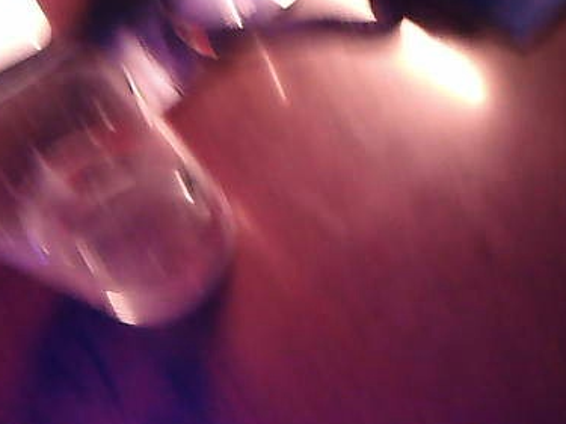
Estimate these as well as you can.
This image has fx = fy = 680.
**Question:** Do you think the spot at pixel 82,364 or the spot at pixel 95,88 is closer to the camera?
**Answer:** the spot at pixel 95,88

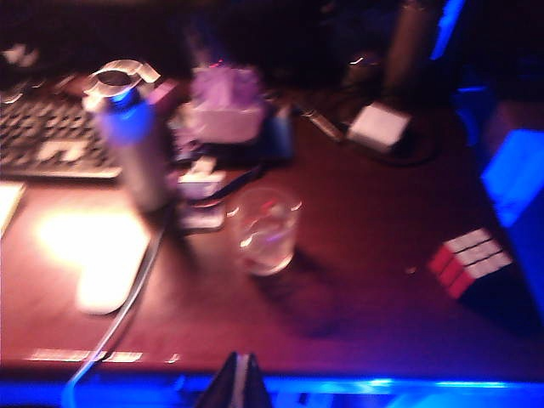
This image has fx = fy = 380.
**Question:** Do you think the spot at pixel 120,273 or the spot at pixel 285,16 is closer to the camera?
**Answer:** the spot at pixel 120,273

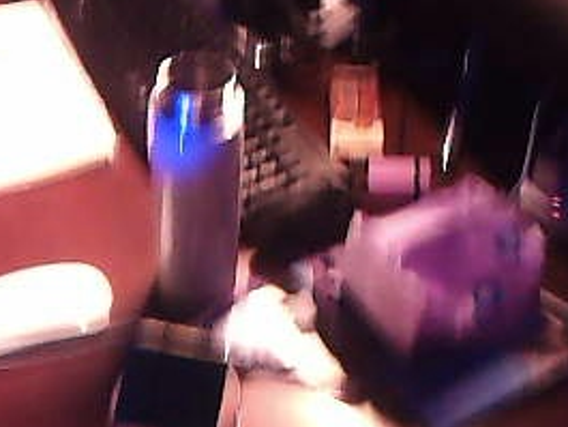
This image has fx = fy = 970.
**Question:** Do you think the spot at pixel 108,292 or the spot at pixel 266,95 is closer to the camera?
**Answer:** the spot at pixel 108,292

